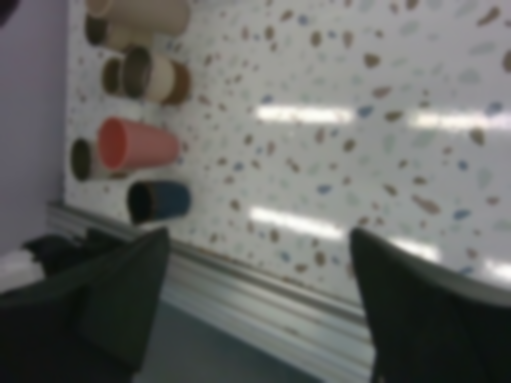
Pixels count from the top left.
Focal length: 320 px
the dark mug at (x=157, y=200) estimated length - 9.3 cm
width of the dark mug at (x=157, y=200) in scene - 5.9 cm
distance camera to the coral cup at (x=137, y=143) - 44.4 cm
